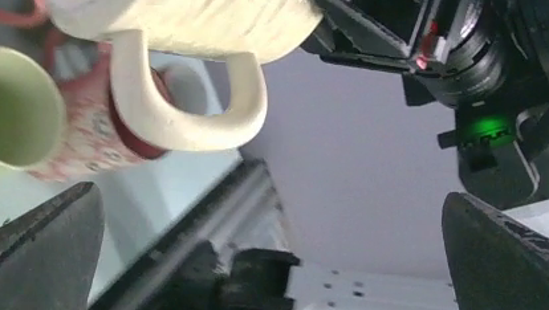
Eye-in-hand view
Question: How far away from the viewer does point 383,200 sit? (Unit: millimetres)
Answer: 838 millimetres

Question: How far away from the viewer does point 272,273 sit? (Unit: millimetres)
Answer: 555 millimetres

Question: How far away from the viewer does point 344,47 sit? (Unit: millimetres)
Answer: 244 millimetres

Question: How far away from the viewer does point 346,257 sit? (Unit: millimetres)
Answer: 899 millimetres

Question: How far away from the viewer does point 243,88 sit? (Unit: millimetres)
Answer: 225 millimetres

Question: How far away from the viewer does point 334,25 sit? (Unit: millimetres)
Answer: 241 millimetres

